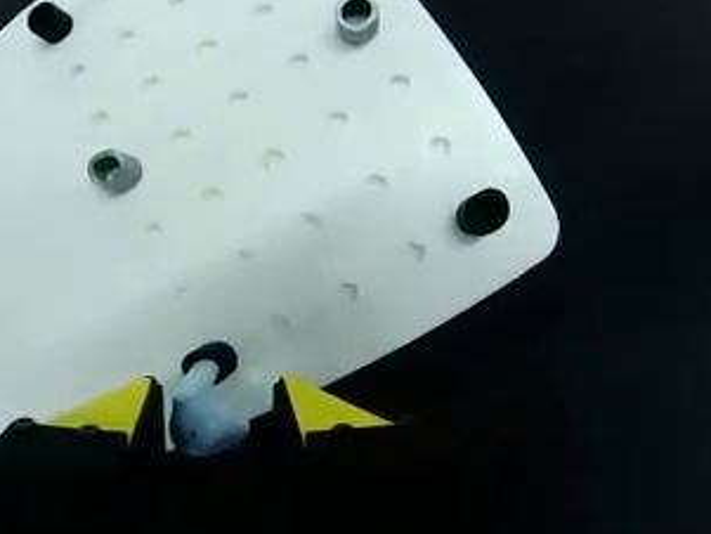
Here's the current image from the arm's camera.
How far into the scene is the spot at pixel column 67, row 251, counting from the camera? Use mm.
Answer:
About 135 mm.
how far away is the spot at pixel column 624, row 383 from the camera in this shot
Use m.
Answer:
About 0.135 m.
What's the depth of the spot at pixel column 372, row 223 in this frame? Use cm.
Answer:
About 13.2 cm.
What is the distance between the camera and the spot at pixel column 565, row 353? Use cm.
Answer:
About 13.6 cm.
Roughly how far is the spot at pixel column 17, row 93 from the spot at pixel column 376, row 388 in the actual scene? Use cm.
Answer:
About 15.1 cm.
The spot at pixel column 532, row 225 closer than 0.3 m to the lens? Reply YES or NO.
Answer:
YES.
